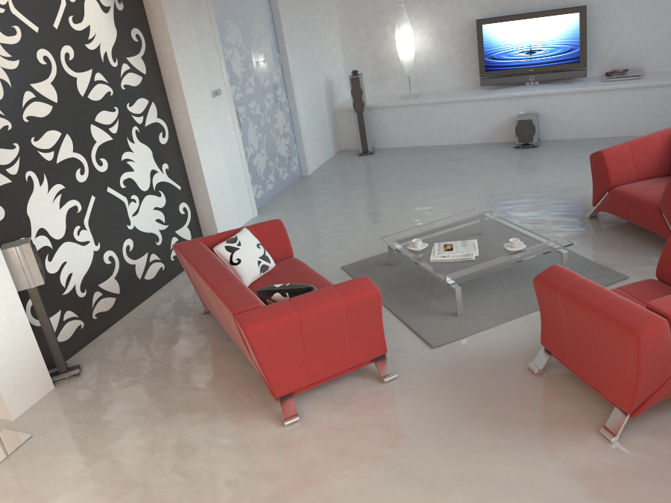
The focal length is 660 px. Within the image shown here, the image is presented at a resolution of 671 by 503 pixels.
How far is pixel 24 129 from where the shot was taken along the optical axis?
4.84 meters

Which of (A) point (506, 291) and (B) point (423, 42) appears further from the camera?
(B) point (423, 42)

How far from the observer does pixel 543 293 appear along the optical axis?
393 centimetres

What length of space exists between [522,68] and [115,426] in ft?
22.9

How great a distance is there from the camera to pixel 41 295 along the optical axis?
5007mm

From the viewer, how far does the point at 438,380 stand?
424 cm

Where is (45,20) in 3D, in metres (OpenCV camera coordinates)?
(-2.20, -1.75, 4.99)

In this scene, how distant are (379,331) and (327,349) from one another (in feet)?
1.23

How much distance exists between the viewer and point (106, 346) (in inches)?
211

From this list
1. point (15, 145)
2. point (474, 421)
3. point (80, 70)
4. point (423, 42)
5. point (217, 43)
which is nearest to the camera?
point (474, 421)

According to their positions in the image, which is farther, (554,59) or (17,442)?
(554,59)

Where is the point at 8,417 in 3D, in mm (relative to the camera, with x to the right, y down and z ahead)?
(-2288, 1164, 4566)

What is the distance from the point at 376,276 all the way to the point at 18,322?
285 centimetres

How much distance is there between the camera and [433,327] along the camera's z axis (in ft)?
15.8

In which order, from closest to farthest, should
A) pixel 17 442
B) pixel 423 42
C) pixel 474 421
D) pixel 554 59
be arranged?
pixel 474 421 → pixel 17 442 → pixel 554 59 → pixel 423 42

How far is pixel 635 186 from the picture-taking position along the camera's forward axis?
569 centimetres

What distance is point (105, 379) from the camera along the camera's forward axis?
4.89 meters

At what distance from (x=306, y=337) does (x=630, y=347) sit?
180 centimetres

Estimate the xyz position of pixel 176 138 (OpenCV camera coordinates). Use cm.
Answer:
(-156, -111, 645)

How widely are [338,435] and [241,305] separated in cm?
97

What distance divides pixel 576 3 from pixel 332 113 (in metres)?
3.51

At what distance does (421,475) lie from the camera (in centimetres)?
349

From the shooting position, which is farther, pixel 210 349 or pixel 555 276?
pixel 210 349
